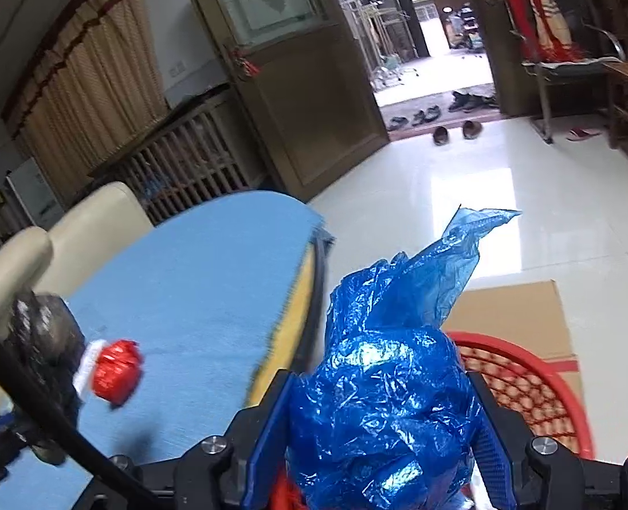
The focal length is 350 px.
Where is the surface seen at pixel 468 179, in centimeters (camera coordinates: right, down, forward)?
(76.5, -39.2, 162.4)

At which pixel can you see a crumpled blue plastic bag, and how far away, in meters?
(384, 412), 0.086 meters

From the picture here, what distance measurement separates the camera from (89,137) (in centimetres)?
313.6

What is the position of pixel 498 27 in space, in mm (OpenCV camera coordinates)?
(1110, -1526, 1713)

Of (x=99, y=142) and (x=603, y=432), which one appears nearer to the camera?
(x=603, y=432)

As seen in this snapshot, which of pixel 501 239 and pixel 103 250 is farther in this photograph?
pixel 501 239

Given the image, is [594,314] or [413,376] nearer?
[413,376]

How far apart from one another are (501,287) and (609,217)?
40.68 inches

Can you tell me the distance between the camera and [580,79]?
4.131ft

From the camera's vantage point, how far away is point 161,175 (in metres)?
2.37

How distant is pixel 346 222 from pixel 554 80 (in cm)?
135.6

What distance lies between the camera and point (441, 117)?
2560mm

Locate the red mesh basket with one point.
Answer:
(530, 395)

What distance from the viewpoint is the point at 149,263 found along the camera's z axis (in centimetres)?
66.1

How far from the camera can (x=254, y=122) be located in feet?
6.08

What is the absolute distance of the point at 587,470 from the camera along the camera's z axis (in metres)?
0.05

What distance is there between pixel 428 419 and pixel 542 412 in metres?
0.21

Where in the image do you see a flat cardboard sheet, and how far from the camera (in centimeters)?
[513, 309], 41.1 centimeters

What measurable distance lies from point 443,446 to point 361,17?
5354 mm

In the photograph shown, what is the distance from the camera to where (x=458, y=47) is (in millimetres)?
4169
